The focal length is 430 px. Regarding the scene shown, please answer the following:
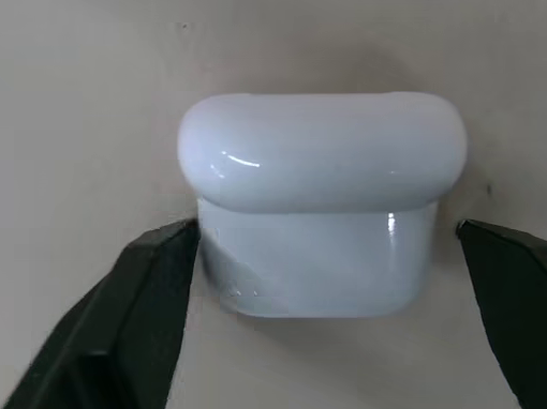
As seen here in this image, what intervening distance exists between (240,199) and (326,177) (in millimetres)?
16

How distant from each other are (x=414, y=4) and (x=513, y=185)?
0.046 m

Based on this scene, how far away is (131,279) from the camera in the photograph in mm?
70

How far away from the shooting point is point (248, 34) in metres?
0.090

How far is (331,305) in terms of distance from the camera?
9.0 centimetres

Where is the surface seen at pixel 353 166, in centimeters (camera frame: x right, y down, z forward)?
(1.4, -0.6, 7.1)

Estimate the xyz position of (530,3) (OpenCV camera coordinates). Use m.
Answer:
(0.053, -0.042, 0.085)

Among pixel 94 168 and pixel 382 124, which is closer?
pixel 382 124

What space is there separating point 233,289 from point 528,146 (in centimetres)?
7.3

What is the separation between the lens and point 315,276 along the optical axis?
0.289ft

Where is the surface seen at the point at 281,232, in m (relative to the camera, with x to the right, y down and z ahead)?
(0.002, 0.006, 0.085)

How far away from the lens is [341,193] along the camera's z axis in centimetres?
7.4

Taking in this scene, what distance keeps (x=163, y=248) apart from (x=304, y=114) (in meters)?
0.036

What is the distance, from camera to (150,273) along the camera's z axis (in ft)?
0.237

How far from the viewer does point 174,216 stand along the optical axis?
10.4cm

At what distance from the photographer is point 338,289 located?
88 mm

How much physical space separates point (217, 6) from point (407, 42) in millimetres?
41

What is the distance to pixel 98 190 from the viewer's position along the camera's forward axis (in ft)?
0.337
